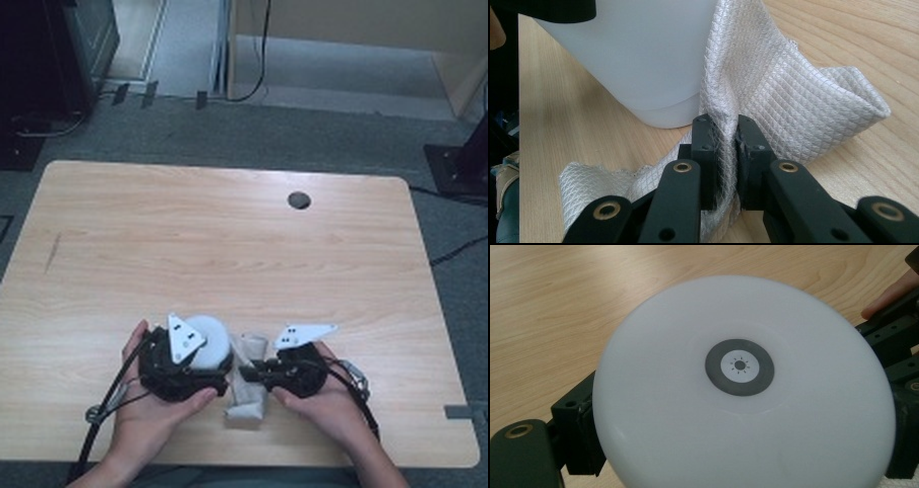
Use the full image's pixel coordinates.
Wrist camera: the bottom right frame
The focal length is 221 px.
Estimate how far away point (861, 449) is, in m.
0.055
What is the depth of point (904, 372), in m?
0.123
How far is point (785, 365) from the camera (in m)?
0.066
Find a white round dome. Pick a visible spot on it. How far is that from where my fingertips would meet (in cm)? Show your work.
Where the fingertips would meet: at (723, 381), depth: about 11.4 cm
White round dome: at (743, 397), depth: about 6.1 cm
Forward = object depth - fingertip depth = 6.1 - 11.4 = -5.3 cm
Right of the fingertips: about 0.1 cm
Down from the fingertips: about 0.1 cm
Distance = sqrt(forward^2 + right^2 + down^2) = sqrt((-5.3)^2 + 0.1^2 + 0.1^2) = 5.3 cm
